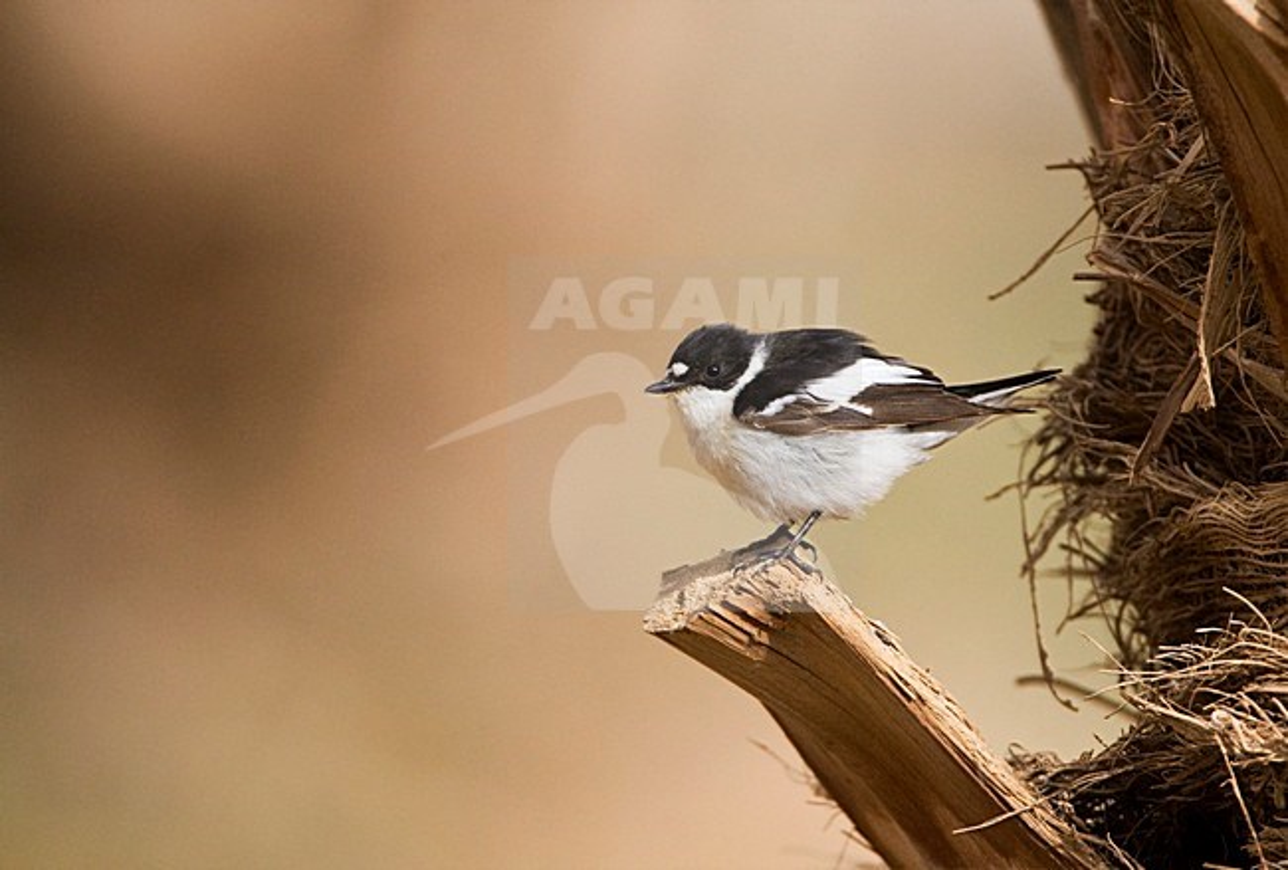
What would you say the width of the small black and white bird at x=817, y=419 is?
That'd be about 58 mm.

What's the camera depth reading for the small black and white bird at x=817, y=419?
About 558 mm from the camera.

